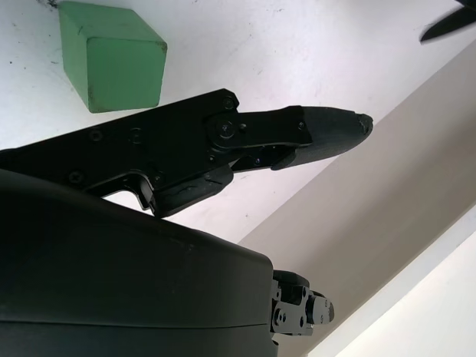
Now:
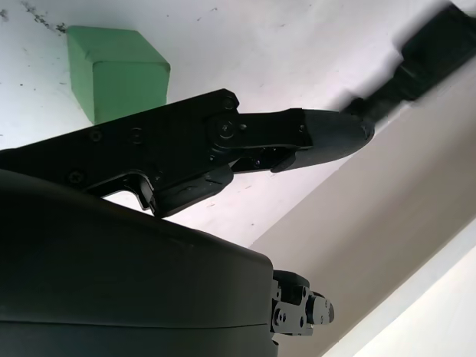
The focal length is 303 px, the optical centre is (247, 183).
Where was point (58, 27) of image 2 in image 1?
[50, 1]
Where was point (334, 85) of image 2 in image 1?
[331, 75]
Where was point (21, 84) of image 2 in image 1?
[10, 62]
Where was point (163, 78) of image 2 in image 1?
[160, 58]
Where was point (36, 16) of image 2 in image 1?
out of view
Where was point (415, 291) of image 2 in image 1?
[407, 283]
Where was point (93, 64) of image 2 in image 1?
[87, 39]
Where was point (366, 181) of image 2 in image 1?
[360, 175]
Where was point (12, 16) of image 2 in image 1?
out of view
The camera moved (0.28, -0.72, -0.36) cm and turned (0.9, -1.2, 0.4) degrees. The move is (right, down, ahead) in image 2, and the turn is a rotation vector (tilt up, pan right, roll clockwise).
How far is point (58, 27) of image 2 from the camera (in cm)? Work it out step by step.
In image 1: (50, 1)
Lens distortion: small
Without the rotation = (50, 1) rotated by (-0.9, 1.2, -0.4) degrees = (59, 11)
Shift in y = 11 - 27 = -16 px
Pixels from centre = 11 - 183 = -172 px
Depth = (focal length * move down - pixels from centre * move ahead) / shift = (303 * (-0.72) - (-172) * (-0.36)) / (-16) = (-218.16 - 61.92) / (-16) = -280.08 / (-16) = 17.5 cm
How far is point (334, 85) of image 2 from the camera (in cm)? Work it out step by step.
In image 1: (331, 75)
Lens distortion: small
Without the rotation = (331, 75) rotated by (-0.9, 1.2, -0.4) degrees = (337, 79)
Shift in y = 79 - 85 = -6 px, too small to triangulate
Depth ≈ 42.9 cm
